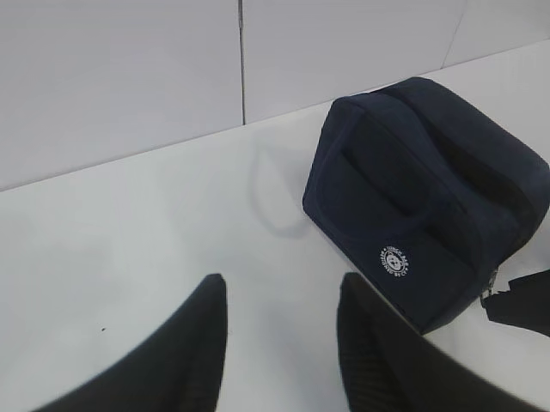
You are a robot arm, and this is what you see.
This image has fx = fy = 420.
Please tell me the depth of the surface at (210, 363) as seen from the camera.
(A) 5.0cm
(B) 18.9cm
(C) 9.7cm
C
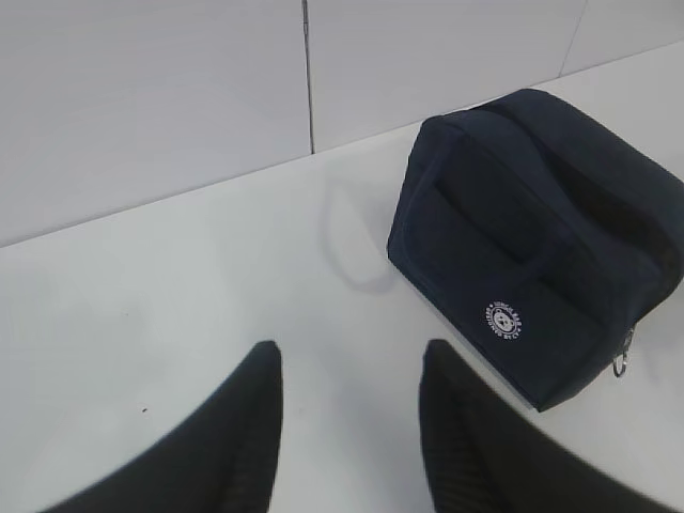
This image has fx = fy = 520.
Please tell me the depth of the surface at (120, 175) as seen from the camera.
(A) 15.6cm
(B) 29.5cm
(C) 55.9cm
C
